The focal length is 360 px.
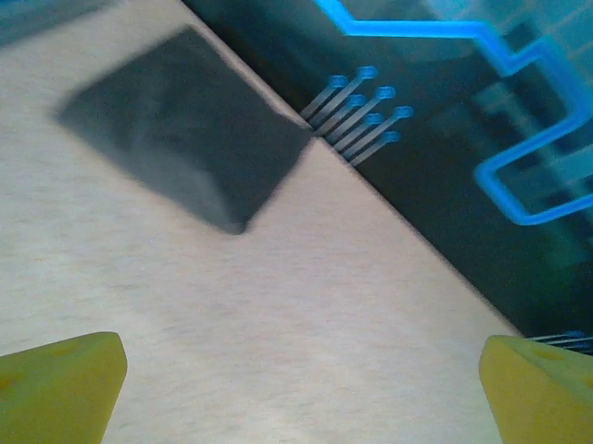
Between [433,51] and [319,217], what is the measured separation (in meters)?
0.252

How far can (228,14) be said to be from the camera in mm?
500

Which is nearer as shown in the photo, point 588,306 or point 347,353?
point 347,353

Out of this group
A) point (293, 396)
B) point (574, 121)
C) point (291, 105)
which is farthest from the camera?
point (291, 105)

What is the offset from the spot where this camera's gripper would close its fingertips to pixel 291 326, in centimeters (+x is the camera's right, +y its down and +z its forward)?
(-0.7, 8.7, 32.0)

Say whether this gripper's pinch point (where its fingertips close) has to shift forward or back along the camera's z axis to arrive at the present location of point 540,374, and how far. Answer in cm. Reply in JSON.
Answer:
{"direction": "back", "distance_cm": 2.2}

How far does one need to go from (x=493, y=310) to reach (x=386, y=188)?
0.328 m

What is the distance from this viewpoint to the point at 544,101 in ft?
1.383

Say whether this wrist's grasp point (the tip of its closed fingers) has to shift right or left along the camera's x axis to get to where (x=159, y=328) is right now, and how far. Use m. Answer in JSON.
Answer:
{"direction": "left", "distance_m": 0.128}

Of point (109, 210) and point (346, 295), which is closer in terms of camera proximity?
point (109, 210)

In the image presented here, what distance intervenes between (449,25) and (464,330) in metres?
0.465

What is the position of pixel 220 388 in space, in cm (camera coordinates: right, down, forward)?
(-7.3, 16.0, 34.2)

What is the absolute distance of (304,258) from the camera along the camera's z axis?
462mm

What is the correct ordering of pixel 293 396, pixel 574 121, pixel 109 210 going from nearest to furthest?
pixel 109 210 → pixel 293 396 → pixel 574 121

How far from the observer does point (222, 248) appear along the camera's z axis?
0.400 meters

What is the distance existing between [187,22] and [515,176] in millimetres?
505

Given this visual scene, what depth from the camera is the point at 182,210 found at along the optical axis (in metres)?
0.390

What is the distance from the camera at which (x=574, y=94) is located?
40.6 centimetres

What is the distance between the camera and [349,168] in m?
0.586

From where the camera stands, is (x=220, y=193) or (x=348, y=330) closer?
(x=220, y=193)

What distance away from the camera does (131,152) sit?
34.8 centimetres

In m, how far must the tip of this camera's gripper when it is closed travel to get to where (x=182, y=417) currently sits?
0.280

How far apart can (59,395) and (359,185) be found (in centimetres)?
54.2

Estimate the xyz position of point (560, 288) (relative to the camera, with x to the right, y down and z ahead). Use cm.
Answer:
(43.5, 11.0, 58.8)

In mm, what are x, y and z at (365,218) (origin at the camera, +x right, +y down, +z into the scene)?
(107, -4, 562)

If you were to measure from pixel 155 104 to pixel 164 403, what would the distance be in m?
0.289

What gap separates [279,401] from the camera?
0.370 metres
